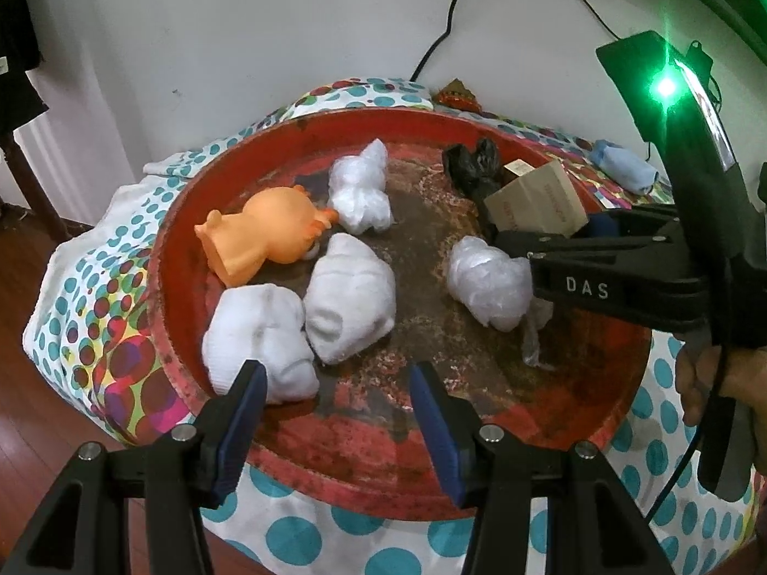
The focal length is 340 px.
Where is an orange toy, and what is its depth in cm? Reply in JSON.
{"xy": [277, 226], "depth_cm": 18.7}
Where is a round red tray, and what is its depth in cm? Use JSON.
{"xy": [350, 448], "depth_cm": 14.2}
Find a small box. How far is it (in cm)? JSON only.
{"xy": [541, 201], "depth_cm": 15.9}
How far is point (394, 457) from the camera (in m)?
0.14
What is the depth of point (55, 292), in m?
0.36
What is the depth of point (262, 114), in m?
0.52
